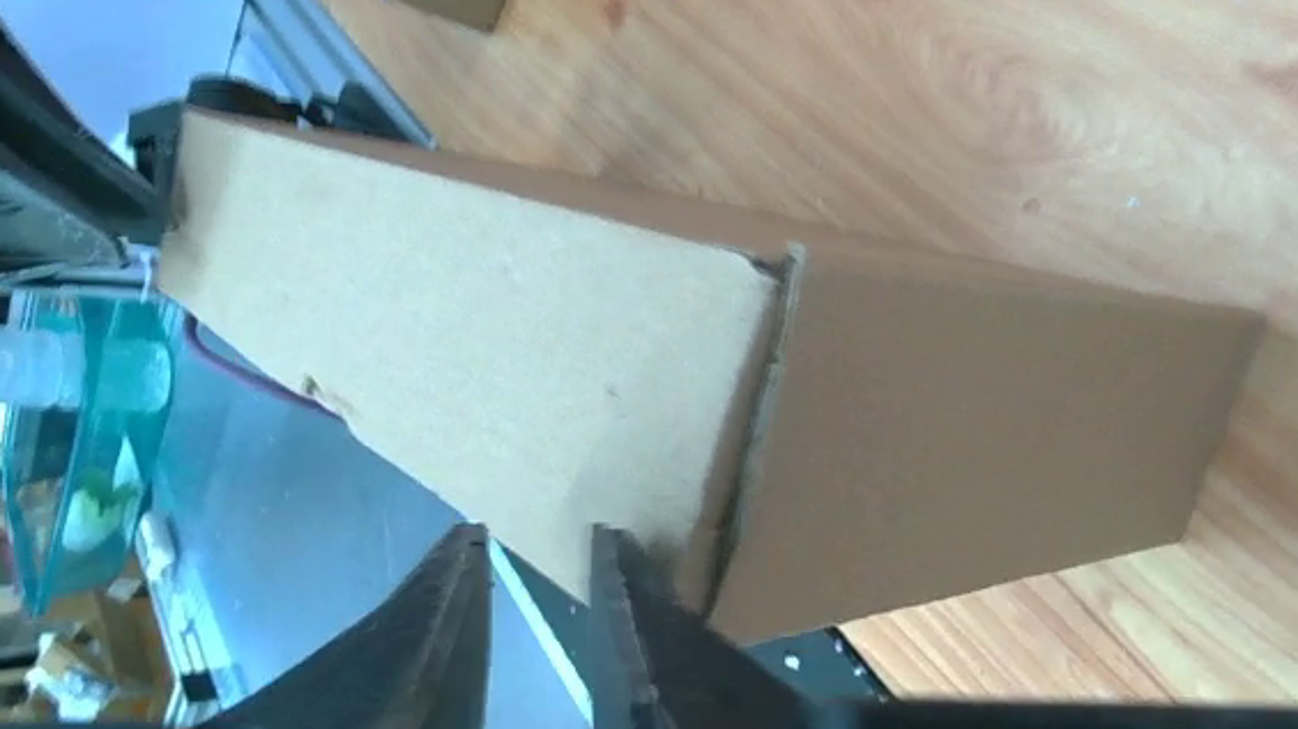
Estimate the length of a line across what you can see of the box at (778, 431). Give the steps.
True size ≈ 27.3 cm
Opposite edges: (196, 314), (1188, 515)
Apparent size = √((1188 - 196)² + (515 - 314)²) = 1012 px
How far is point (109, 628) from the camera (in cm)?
265.7
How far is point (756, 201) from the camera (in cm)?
36.5
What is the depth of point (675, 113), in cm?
39.8
